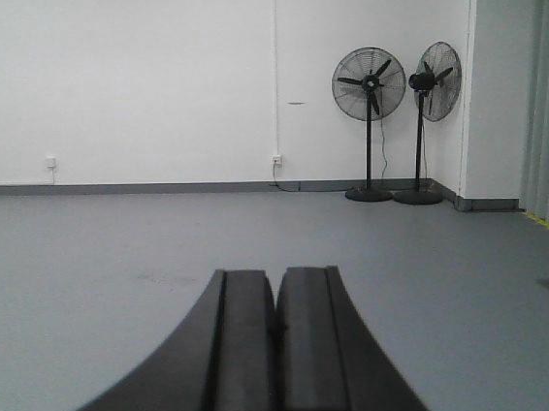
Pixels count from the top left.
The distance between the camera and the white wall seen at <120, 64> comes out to 4.07 m.
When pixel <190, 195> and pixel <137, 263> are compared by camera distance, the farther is pixel <190, 195>.
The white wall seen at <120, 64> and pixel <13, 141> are 1.21 m apart.
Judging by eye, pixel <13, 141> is 4.26 m from the camera.
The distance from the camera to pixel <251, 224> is 3.38 m.
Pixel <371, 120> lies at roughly 4.07 m from the camera.
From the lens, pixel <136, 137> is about 4.24 m away.
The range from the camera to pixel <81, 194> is 4.37 m.
